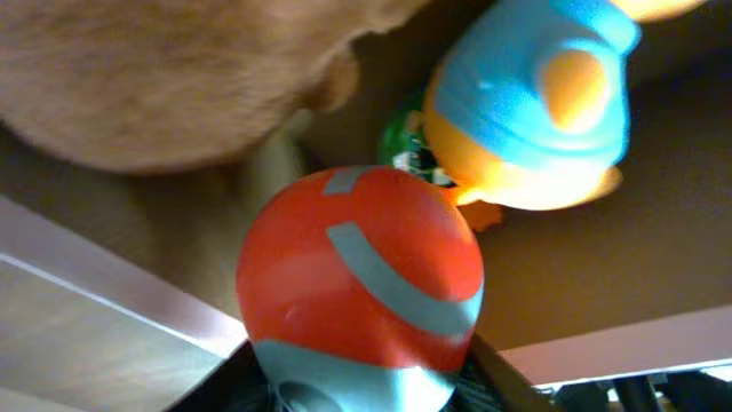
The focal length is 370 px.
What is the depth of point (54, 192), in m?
0.09
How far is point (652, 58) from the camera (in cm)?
13.2
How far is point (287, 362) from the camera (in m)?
0.07
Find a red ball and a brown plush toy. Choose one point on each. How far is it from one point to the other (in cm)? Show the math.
Red ball: pixel (359, 276), depth: about 6.5 cm
Brown plush toy: pixel (151, 85), depth: about 6.7 cm
Difference across the image: about 5.1 cm
Depth difference = 6.7 - 6.5 = 0.2 cm
Straight-line distance = sqrt(difference across the image^2 + depth difference^2) = sqrt(5.1^2 + 0.2^2) = 5.1 cm
